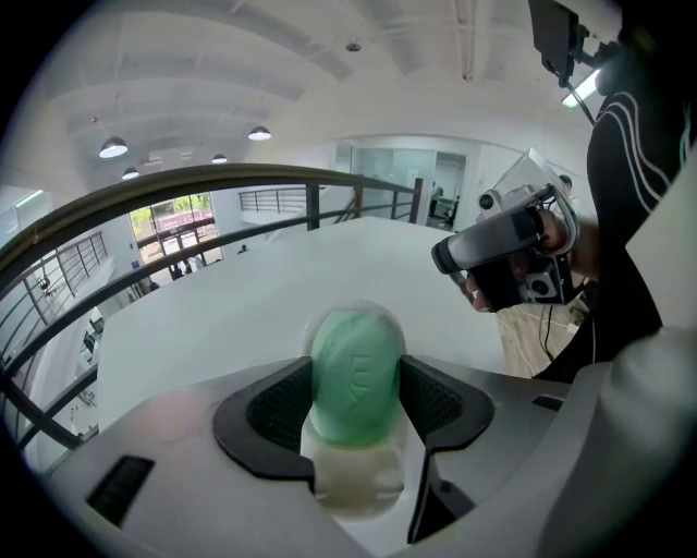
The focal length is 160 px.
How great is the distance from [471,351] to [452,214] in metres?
7.25

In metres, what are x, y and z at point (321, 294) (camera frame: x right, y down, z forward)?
(-0.055, 0.032, 0.296)

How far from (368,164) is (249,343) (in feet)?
21.05

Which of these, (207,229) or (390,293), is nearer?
(390,293)

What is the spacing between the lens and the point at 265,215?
18.524 ft

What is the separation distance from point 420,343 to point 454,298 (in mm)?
160

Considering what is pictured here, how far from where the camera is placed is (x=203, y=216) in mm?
5572

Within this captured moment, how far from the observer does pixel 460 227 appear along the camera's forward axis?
15.426ft

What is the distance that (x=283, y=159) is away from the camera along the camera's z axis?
14.460 feet

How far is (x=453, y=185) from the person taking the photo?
484.6 cm

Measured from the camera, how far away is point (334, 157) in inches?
158.87

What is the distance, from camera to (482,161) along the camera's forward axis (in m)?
2.68

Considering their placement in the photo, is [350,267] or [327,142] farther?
[327,142]

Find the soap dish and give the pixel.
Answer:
(350,484)

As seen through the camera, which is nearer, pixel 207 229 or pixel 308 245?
pixel 308 245

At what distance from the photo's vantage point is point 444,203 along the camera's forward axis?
5.80 metres

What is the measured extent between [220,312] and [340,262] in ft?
0.93

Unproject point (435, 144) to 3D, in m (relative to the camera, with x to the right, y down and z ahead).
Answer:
(2.367, -3.797, 3.632)
